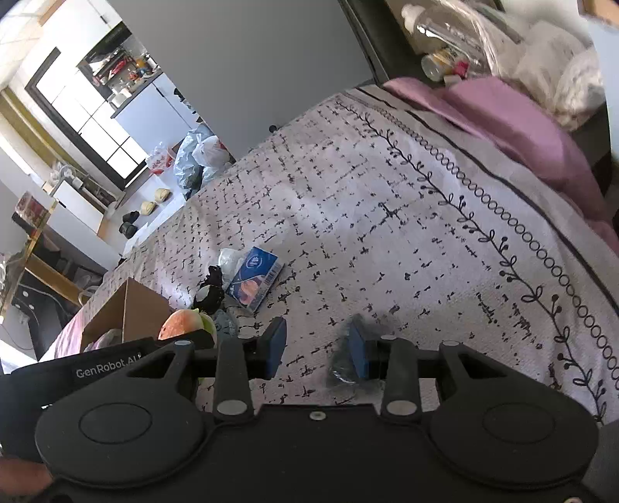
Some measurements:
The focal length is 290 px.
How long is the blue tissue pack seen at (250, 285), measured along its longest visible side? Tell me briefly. 7 centimetres.
